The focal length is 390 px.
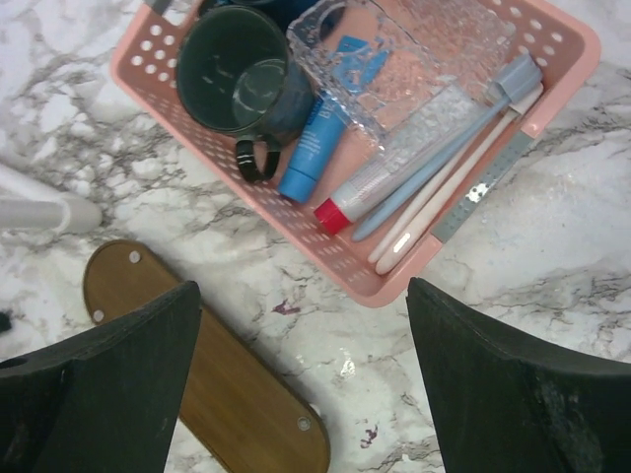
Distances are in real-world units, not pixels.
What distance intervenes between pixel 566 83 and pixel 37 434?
0.270 m

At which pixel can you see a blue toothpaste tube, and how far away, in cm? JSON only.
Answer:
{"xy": [308, 153], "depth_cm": 31.8}

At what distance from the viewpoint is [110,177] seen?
41.8 cm

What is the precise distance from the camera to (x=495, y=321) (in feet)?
0.322

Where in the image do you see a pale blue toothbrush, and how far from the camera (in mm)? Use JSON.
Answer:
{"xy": [434, 168], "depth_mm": 303}

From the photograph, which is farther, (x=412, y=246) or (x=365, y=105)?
(x=412, y=246)

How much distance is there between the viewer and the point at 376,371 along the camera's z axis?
0.335 meters

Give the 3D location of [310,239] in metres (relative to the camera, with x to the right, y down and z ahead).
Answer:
(-0.006, 0.000, 0.283)

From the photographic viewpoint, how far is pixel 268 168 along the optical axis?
320mm

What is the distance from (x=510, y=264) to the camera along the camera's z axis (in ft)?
0.997

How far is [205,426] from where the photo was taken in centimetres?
35.4

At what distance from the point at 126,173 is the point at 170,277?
133 mm

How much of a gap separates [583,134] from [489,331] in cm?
27.4

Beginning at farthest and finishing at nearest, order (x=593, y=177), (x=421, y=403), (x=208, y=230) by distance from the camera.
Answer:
(x=208, y=230) → (x=421, y=403) → (x=593, y=177)

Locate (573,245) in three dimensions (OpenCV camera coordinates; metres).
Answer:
(0.194, 0.005, 0.291)

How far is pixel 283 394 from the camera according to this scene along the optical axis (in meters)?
0.332

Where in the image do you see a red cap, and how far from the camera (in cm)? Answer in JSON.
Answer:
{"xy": [332, 216], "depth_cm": 31.1}

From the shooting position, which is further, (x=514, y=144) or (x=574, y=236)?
(x=574, y=236)

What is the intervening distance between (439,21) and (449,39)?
0.057ft

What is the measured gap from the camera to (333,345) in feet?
1.135

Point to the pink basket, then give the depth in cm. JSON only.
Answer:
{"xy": [394, 285], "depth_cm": 24.8}

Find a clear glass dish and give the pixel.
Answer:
(414, 54)

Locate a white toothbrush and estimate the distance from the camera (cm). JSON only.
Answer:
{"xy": [430, 211], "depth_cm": 31.6}
